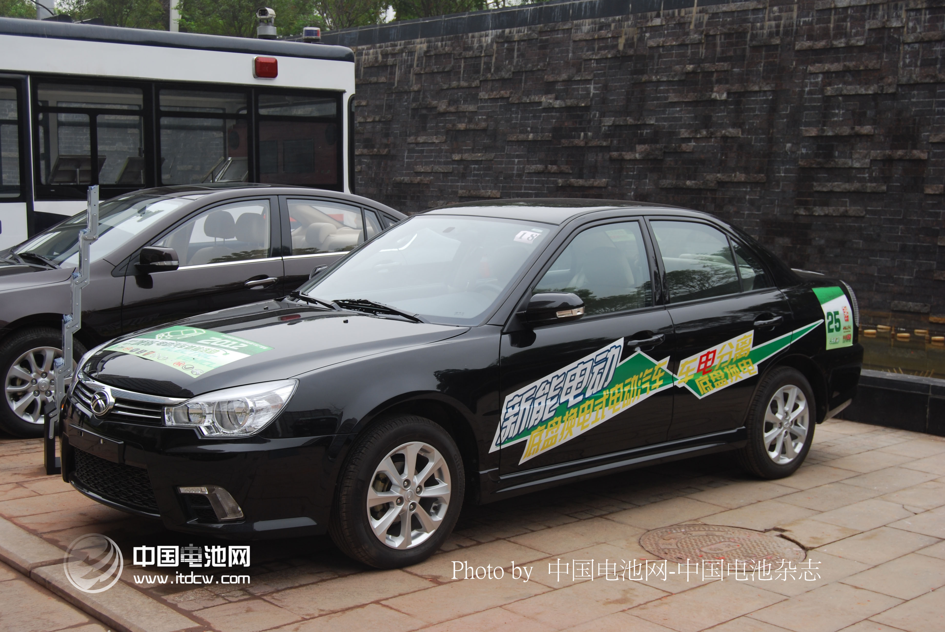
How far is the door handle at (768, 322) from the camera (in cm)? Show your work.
Edges: (753, 325), (783, 319)
True size ≈ 15.9 cm
Size in the image = √((783 - 753)² + (325 - 319)²) = 31 px
Focal length ≈ 1210 px
Depth = focal length × true size / size in the image = 1210 × 15.9 / 31 = 620.6 cm
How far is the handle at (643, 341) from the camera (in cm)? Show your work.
Edges: (627, 345), (665, 337)
True size ≈ 18.4 cm
Size in the image = √((665 - 627)² + (345 - 337)²) = 39 px
Depth = focal length × true size / size in the image = 1210 × 18.4 / 39 = 570.9 cm
